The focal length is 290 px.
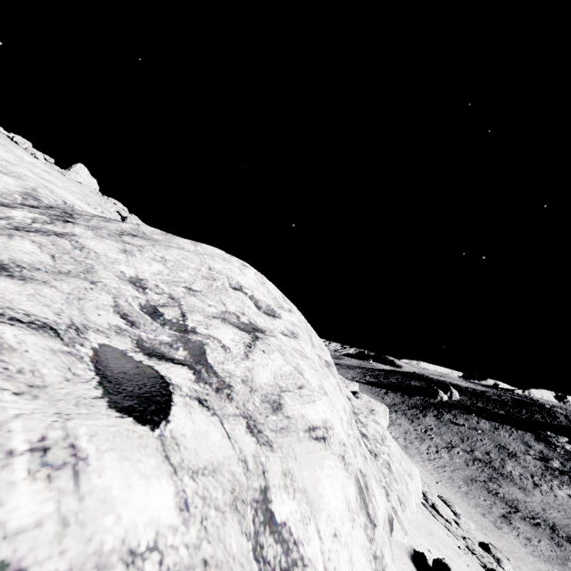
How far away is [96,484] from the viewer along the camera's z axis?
1484 millimetres

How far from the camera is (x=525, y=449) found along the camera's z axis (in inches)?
1638

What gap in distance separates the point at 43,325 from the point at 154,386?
966mm

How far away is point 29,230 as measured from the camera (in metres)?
3.70

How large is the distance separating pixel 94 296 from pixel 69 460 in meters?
2.13

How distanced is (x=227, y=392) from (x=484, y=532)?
23697 mm

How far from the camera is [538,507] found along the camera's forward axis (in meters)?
27.9

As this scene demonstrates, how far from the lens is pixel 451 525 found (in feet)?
36.8

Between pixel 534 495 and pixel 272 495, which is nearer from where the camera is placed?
pixel 272 495

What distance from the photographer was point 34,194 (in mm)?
6102

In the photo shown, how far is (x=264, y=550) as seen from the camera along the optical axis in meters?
2.28

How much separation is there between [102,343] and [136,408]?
91 cm

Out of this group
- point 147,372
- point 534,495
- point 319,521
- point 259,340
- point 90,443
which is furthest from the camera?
point 534,495

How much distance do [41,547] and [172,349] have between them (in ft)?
7.27

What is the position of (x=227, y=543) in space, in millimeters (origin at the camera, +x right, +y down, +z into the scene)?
(-389, 1719, 1900)

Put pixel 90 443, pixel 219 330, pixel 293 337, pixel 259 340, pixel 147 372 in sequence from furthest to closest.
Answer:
pixel 293 337 → pixel 259 340 → pixel 219 330 → pixel 147 372 → pixel 90 443

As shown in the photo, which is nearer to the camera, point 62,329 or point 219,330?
point 62,329

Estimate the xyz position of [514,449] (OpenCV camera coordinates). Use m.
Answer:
(33.09, 23.67, 41.28)

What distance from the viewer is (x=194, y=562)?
64.3 inches

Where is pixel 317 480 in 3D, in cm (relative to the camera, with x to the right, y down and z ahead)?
(35, 216, 317)

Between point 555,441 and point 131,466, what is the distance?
63.9m

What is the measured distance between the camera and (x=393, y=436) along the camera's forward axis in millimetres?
37781
